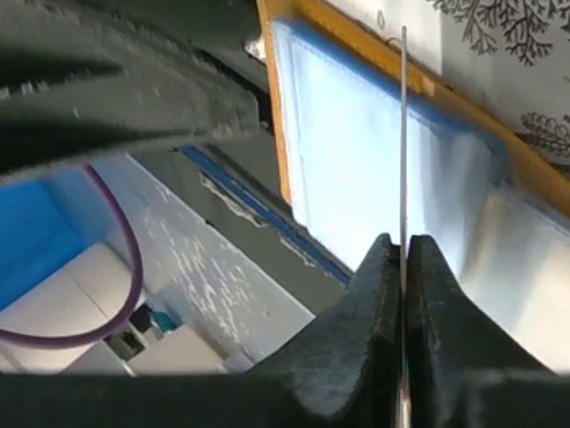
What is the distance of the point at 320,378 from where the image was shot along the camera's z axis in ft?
0.259

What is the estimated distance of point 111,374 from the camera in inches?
1.49

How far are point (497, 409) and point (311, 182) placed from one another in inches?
7.46

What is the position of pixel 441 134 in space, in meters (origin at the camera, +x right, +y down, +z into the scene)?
(0.036, -0.018, 0.157)

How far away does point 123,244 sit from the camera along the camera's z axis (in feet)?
2.194

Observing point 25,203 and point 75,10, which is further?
point 25,203

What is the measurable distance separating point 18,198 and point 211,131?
605 millimetres

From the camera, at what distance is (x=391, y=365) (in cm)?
8.2

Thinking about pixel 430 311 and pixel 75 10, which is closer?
pixel 430 311

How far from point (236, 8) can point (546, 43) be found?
97 mm

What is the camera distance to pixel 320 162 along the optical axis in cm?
20.9

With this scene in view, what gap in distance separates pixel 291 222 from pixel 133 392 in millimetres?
252

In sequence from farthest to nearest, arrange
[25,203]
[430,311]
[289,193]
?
1. [25,203]
2. [289,193]
3. [430,311]

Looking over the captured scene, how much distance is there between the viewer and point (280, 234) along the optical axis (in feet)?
0.989

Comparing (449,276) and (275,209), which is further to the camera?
(275,209)

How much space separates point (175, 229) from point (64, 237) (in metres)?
0.361

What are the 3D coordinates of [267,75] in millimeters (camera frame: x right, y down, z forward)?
(-5, -43, 220)

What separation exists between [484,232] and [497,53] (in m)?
0.048

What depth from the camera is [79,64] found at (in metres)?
0.160

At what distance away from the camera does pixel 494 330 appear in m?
0.091

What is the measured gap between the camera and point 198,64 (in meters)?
0.164

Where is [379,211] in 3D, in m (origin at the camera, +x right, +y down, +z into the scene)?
(0.027, -0.001, 0.200)

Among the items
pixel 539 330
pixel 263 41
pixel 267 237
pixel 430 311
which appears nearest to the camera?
pixel 430 311
